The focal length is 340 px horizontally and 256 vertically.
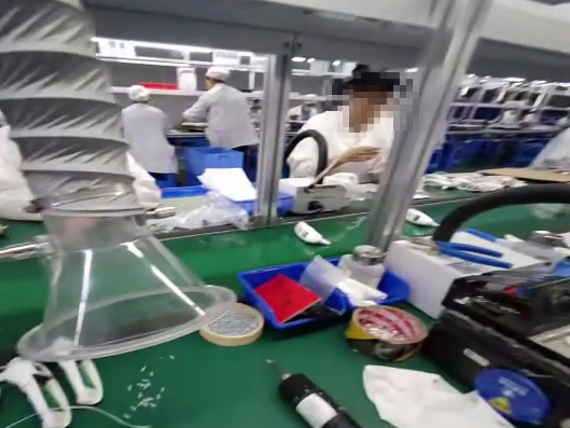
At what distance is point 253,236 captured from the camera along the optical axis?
0.88 meters

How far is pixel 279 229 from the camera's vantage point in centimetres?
96.9

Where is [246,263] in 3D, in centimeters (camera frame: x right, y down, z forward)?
(-10.5, 18.0, 90.0)

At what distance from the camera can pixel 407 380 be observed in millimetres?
346

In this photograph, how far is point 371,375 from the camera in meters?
0.35

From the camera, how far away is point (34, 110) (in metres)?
0.21

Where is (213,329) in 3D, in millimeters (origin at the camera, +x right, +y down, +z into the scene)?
(-90, 193, 393)

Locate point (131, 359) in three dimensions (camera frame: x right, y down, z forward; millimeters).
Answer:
(-176, 220, 334)

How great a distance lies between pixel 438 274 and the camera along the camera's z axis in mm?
489

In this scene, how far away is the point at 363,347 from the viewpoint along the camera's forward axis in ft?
1.29

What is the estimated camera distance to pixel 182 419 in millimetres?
264

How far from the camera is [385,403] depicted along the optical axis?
31.7cm
